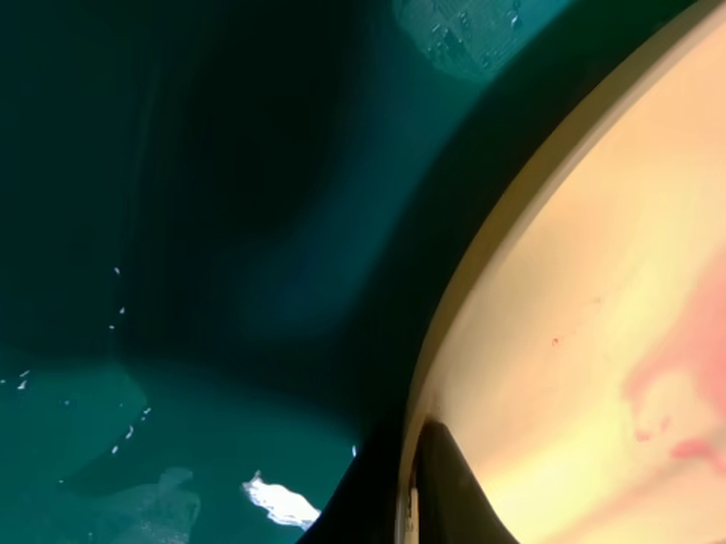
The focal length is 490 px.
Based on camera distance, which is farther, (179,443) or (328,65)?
(179,443)

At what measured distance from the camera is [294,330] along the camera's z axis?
8.2 cm

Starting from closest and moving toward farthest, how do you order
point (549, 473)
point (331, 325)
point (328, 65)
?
1. point (328, 65)
2. point (331, 325)
3. point (549, 473)

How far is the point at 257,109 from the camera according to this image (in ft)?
0.212

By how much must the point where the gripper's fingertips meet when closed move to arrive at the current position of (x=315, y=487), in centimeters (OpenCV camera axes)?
(-1.8, 1.1, 0.8)

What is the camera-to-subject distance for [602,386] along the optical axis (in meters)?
0.096

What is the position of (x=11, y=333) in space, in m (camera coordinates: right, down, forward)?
(-0.051, 0.009, 0.075)

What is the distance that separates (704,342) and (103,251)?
0.365 ft

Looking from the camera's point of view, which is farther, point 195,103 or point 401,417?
point 401,417

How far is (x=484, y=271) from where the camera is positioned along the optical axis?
7.9 centimetres

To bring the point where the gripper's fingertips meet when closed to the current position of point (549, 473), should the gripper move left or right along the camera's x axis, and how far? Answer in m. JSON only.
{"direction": "right", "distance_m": 0.033}

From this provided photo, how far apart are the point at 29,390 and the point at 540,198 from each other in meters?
0.085

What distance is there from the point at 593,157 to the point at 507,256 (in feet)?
0.066

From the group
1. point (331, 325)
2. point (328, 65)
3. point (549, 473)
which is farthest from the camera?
point (549, 473)

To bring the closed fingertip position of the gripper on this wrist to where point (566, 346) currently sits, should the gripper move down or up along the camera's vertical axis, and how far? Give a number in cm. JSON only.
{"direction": "up", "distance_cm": 2.0}

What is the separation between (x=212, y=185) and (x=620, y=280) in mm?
70

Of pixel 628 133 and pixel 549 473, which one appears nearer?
pixel 628 133

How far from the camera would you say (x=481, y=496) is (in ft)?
0.211

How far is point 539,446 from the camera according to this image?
100 mm

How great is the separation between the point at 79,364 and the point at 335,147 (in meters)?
0.052

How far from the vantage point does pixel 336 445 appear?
9.8cm

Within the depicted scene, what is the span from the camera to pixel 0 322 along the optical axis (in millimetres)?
74

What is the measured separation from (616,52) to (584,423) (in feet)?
0.241

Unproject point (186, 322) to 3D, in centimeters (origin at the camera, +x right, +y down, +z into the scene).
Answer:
(-2.7, 0.8, 7.9)

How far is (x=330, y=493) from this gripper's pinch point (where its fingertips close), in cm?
2.2

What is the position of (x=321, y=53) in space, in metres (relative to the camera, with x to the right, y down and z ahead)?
(-0.005, -0.027, 0.062)

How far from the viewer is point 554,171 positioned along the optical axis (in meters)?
0.072
